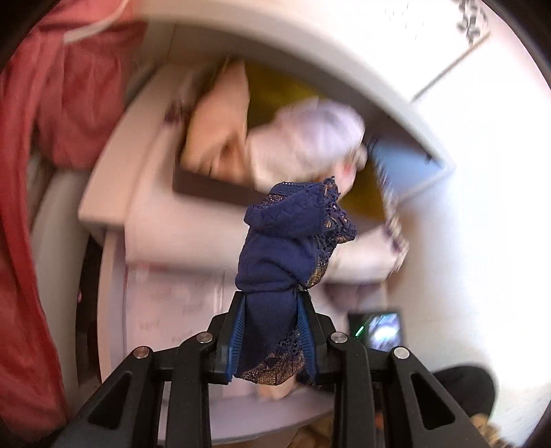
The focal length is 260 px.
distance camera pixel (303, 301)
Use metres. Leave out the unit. 0.100
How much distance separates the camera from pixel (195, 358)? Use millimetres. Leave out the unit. 63
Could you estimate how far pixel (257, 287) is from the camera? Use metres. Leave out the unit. 0.102
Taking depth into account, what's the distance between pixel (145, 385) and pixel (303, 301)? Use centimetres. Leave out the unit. 7.0
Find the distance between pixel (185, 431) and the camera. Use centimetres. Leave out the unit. 3.8
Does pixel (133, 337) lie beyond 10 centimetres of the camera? Yes
